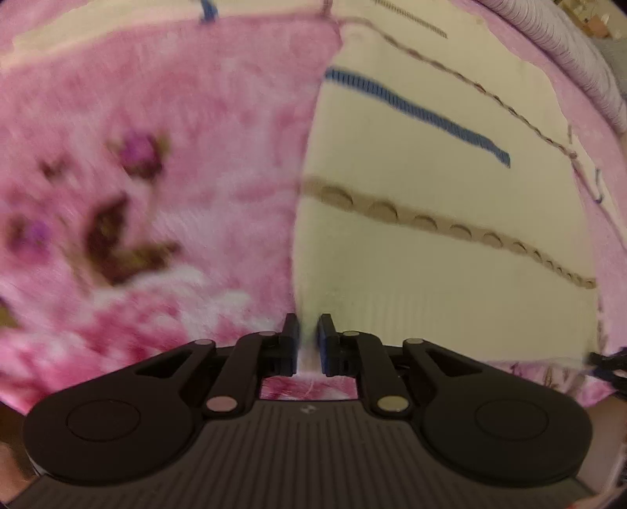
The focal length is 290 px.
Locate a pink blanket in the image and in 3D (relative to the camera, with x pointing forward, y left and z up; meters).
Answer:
(164, 117), at (0.186, 0.109, 0.099)

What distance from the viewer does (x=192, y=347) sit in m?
0.088

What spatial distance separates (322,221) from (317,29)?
0.247m

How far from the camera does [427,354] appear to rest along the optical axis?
8.4 cm

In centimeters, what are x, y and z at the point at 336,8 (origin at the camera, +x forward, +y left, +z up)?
(27.3, -3.5, 30.0)

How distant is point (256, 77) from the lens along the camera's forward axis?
22.0 centimetres

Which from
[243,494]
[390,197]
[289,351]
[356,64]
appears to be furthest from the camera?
[356,64]

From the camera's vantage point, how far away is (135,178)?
0.167 m

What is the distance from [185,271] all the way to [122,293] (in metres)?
0.042

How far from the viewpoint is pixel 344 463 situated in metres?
0.045

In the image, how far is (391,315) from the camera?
6.90 inches

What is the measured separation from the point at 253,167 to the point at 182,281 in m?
0.090

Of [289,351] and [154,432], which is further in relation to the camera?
[289,351]

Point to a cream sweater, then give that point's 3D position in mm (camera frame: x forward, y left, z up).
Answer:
(450,219), at (212, -112, 23)

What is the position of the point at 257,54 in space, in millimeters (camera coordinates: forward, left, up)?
(230, 48, 183)

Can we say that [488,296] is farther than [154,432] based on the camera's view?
Yes

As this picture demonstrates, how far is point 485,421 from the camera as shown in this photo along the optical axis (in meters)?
0.049

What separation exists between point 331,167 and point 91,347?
0.633 ft

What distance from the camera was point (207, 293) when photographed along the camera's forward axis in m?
0.162
